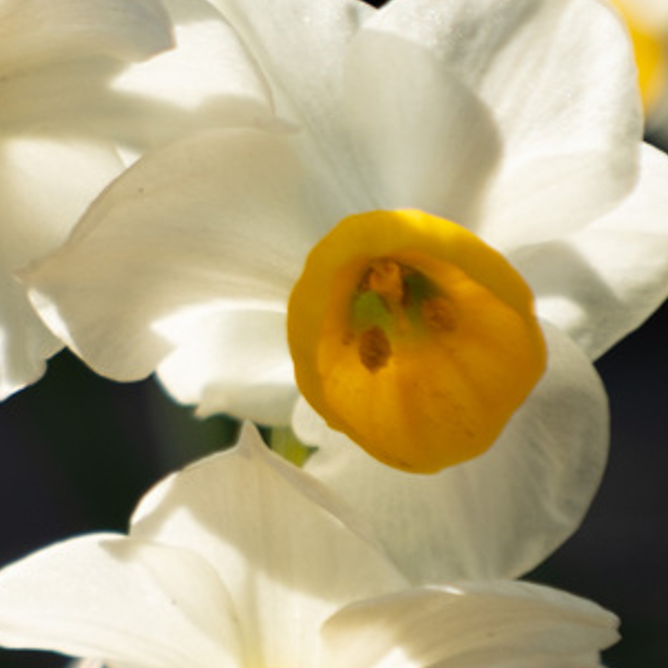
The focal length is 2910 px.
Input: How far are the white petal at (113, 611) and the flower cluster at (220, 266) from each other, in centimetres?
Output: 2.0 centimetres
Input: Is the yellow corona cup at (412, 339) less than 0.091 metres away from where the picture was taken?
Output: No
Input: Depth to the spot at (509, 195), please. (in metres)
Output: 0.149 metres
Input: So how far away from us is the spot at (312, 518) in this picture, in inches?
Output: 5.9 inches
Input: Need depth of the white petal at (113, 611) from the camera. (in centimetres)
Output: 15.5 centimetres
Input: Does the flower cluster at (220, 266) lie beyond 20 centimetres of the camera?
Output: No
